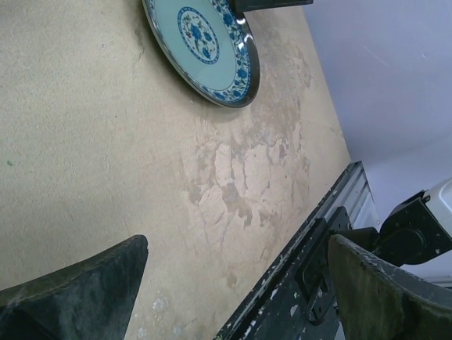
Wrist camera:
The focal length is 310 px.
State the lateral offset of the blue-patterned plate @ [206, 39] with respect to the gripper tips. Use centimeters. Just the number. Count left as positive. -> 3.7
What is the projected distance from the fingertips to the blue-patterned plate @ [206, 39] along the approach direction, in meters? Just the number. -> 0.226
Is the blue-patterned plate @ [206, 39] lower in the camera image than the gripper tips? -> no
